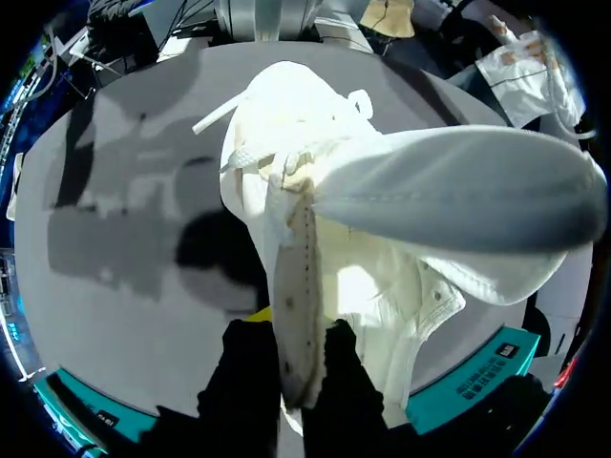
* **the spot at (220,128) z-depth:** 7.9 inches
* **the spot at (189,367) z-depth:** 6.9 inches
* **the spot at (197,371) z-depth:** 7.0 inches
* **the spot at (270,65) z-depth:** 8.5 inches
